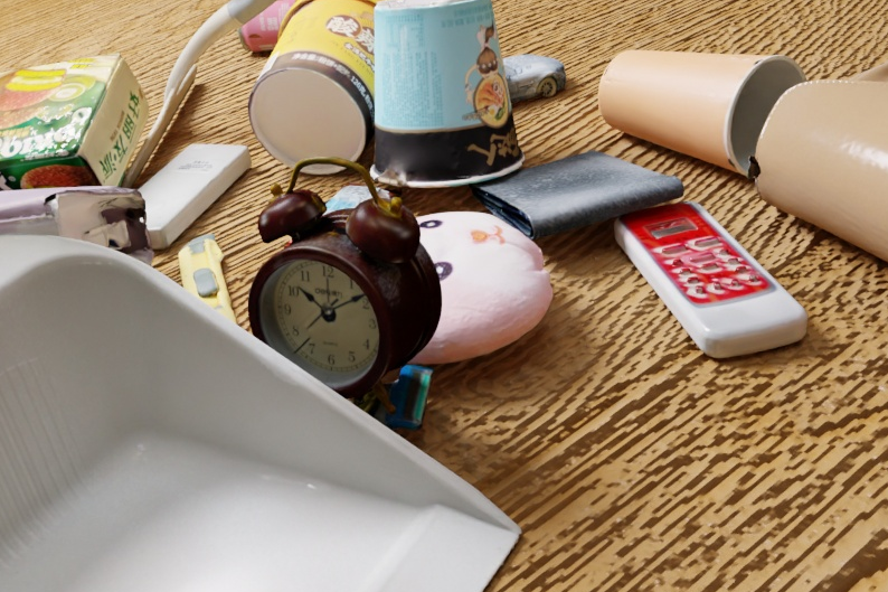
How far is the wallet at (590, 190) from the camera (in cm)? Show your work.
Endpoints: (471, 188), (683, 192)
True size ≈ 13.5 cm
Size in the image = √((683 - 471)² + (192 - 188)²) = 212 px
Focal length ≈ 1030 px
Distance = focal length · true size / size in the image = 1030 · 13.5 / 212 = 65.6 cm
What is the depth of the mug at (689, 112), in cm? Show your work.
Endpoints: (608, 63), (766, 119)
True size ≈ 11.3 cm
Size in the image = √((766 - 608)² + (119 - 63)²) = 168 px
Distance = focal length · true size / size in the image = 1030 · 11.3 / 168 = 69.3 cm
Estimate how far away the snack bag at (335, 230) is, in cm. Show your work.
Endpoints: (268, 221), (416, 221)
True size ≈ 9.7 cm
Size in the image = 416 - 268 = 148 px
Distance = focal length · true size / size in the image = 1030 · 9.7 / 148 = 67.5 cm
